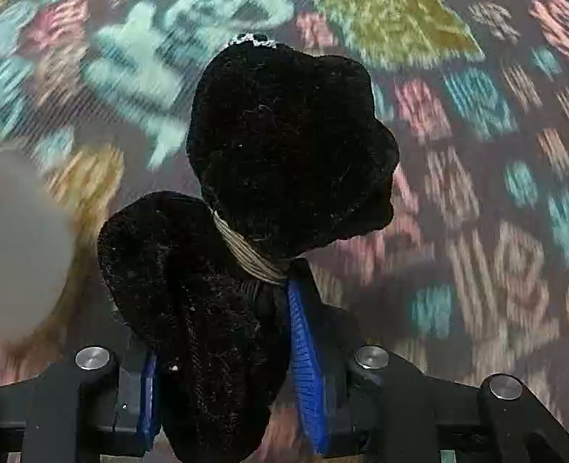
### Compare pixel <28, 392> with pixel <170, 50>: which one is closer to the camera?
pixel <28, 392>

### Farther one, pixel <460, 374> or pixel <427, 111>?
pixel <427, 111>

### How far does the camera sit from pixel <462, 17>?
23.9 cm

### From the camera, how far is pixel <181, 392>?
9.1 cm

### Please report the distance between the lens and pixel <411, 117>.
21.5 cm

